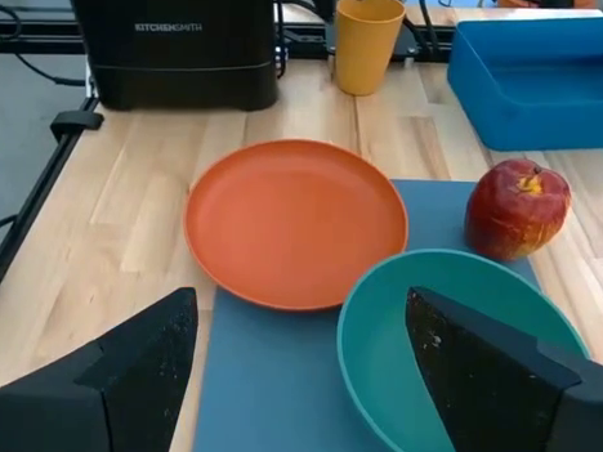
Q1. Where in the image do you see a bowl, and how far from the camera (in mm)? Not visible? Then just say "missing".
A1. (387, 344), 315 mm

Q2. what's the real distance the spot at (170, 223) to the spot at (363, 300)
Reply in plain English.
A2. I get 211 mm.

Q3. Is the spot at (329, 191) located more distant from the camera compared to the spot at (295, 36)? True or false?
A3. false

